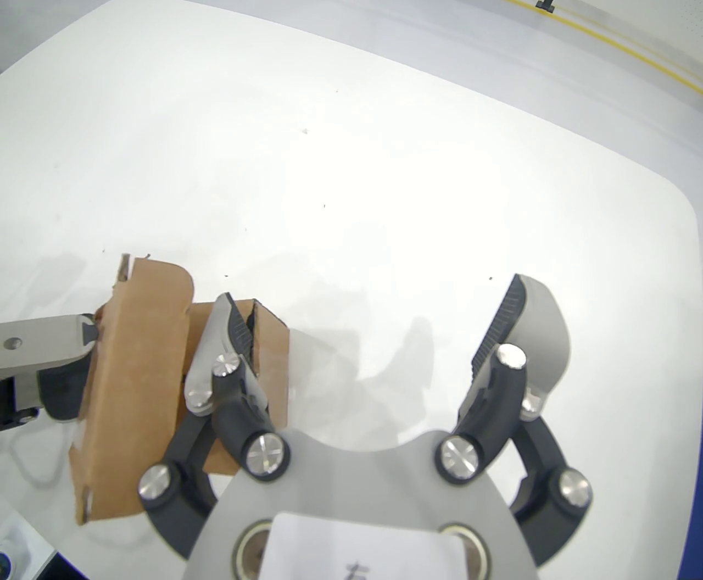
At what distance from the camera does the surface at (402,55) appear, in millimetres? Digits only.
1490
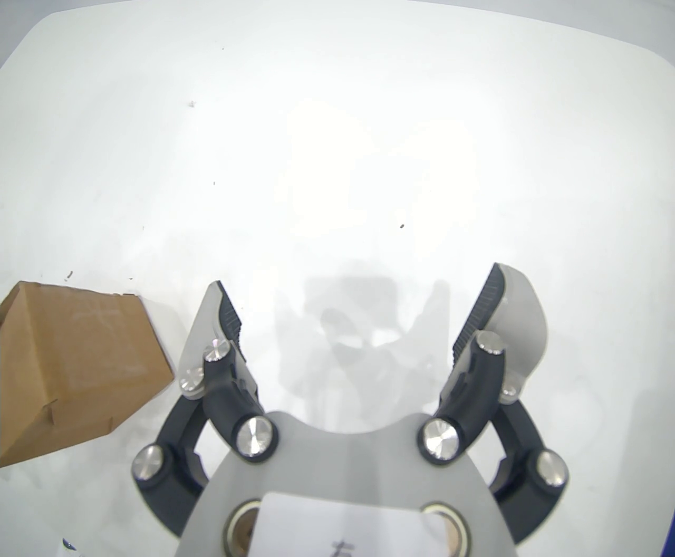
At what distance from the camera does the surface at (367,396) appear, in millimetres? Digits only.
167
